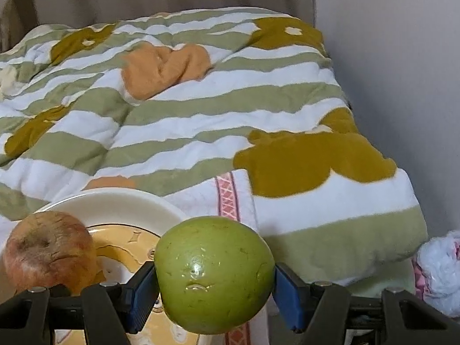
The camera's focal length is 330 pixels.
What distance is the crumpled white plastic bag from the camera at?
around 18.5 in
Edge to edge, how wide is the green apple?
around 1.8 in
